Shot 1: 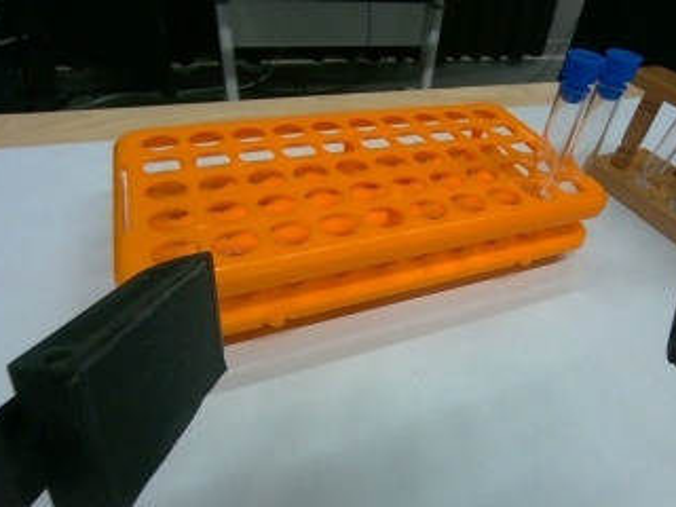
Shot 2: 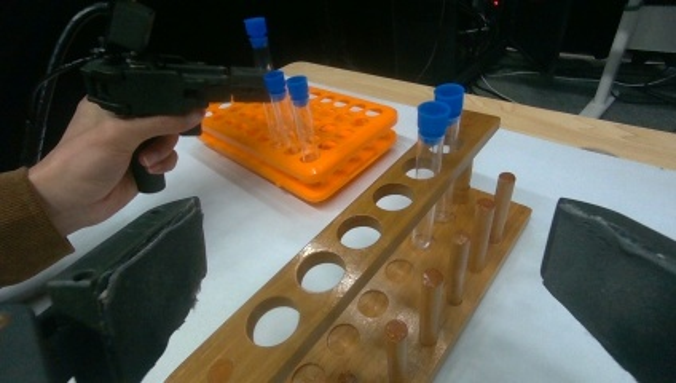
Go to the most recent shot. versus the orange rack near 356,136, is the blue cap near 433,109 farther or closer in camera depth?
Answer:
Closer.
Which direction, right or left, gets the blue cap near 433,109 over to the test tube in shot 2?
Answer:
Left.
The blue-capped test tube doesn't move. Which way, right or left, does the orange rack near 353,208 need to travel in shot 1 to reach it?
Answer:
Right.
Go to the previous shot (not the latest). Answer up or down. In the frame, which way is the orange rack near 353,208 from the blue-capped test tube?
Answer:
Down.
